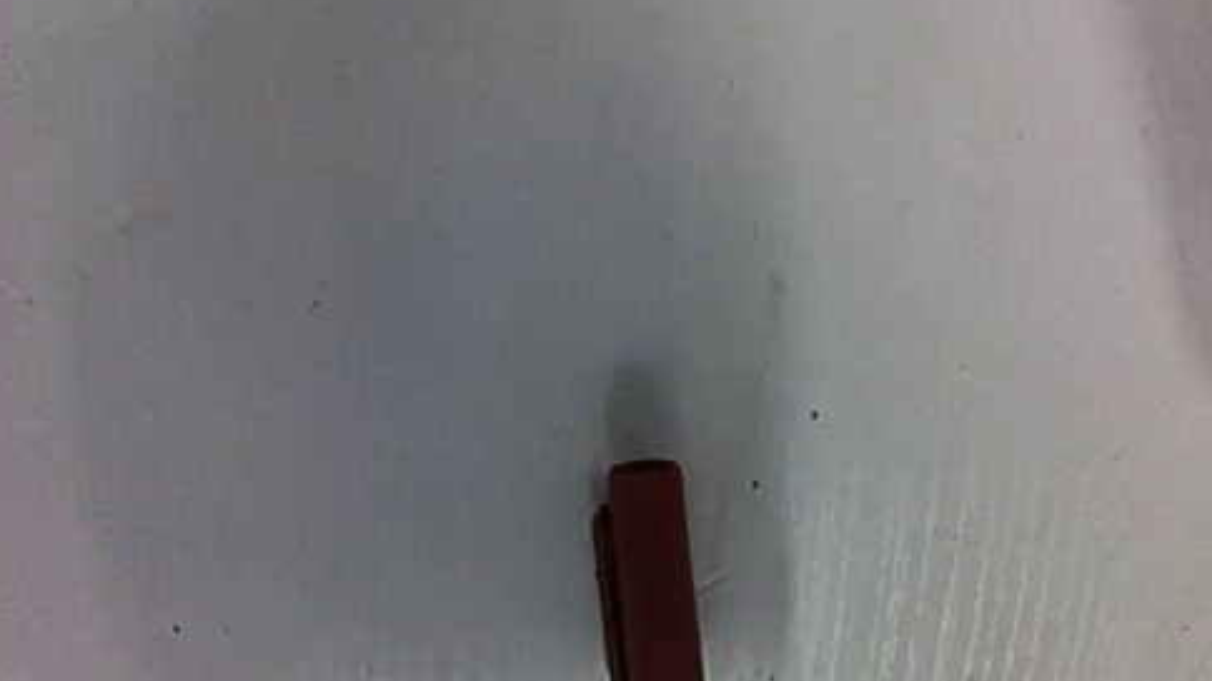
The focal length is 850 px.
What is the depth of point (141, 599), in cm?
12.2
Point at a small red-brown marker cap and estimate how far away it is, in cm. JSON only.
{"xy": [639, 527], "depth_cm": 12.5}
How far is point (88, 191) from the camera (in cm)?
11.1
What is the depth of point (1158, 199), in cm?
13.8
